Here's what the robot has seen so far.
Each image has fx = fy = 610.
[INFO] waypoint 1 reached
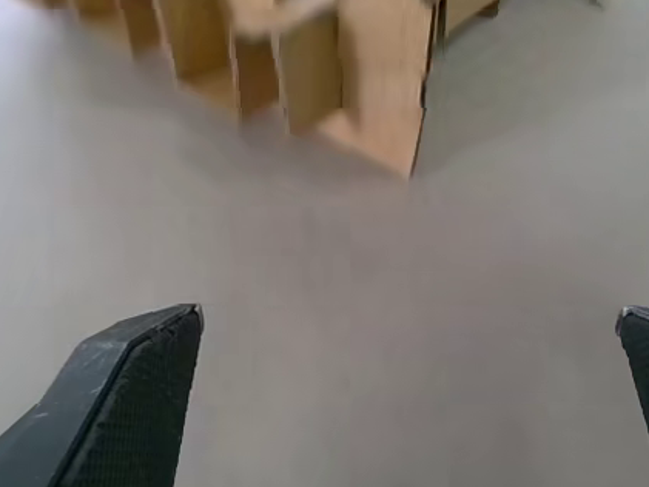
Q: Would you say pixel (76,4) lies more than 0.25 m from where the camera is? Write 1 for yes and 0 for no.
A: 0
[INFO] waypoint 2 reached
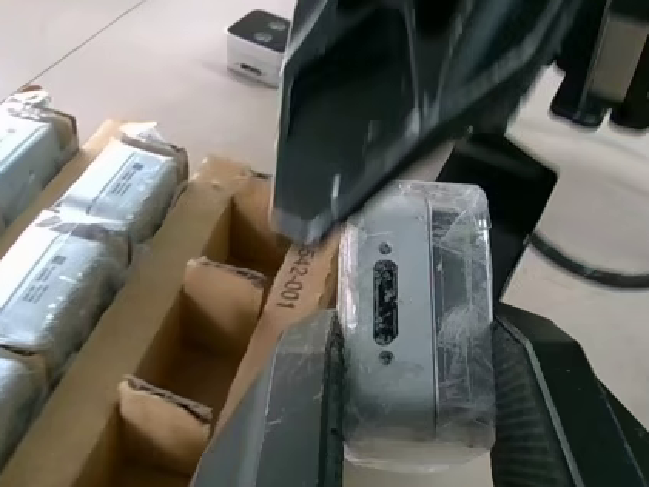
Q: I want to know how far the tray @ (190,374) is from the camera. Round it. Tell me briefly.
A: Close to 0.20 m.
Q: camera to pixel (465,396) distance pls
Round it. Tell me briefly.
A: Approximately 0.08 m.
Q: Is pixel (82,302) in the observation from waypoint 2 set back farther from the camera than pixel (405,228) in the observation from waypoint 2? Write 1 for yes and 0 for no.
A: 1
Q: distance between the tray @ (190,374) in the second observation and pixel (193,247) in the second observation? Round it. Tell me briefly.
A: roughly 0.04 m
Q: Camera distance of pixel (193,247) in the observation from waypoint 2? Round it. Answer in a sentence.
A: I'd estimate 0.20 m.
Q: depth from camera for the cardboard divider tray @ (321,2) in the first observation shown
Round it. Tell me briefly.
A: Close to 0.15 m.
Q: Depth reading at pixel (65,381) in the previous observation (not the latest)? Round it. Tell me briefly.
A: Close to 0.07 m.
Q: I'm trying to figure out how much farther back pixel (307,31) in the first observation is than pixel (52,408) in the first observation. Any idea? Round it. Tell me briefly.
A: 0.08 m farther.
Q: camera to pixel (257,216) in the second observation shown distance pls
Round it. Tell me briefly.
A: Estimated at 0.23 m.
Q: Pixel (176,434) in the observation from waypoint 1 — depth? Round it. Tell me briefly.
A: Roughly 0.09 m.
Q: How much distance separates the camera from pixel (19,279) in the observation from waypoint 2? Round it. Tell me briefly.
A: 0.17 m.
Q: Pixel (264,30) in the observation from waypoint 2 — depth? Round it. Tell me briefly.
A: Roughly 0.34 m from the viewpoint.
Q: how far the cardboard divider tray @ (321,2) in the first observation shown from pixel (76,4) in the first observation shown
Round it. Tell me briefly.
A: Approximately 0.09 m.
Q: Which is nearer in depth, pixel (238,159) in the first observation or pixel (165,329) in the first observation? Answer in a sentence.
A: The closer one is pixel (165,329) in the first observation.
